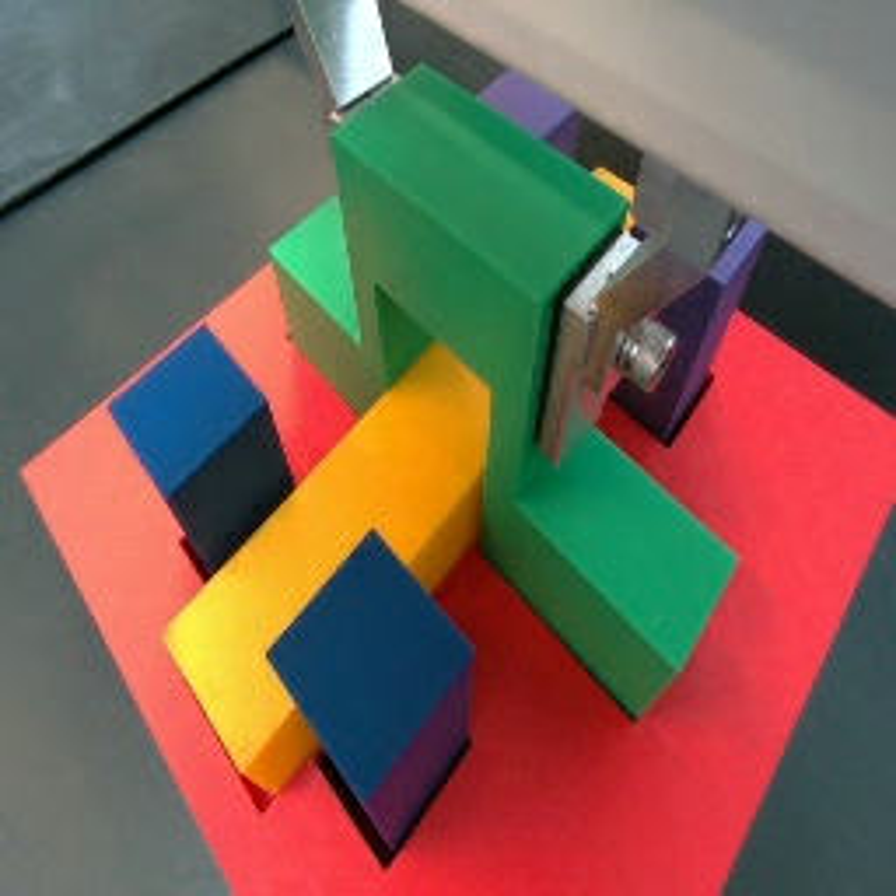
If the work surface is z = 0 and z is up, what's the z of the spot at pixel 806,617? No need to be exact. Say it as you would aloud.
five centimetres
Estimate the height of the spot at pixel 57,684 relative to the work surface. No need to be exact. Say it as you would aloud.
zero centimetres
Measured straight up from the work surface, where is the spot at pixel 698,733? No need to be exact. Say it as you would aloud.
five centimetres
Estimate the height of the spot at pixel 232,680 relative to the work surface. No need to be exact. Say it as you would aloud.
eight centimetres
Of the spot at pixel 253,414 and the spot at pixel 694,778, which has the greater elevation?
the spot at pixel 253,414
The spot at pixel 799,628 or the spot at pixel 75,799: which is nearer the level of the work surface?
the spot at pixel 75,799
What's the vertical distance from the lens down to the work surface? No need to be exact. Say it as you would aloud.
twenty-two centimetres
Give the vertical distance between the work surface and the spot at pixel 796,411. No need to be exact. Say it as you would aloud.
five centimetres
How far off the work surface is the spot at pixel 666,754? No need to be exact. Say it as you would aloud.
six centimetres
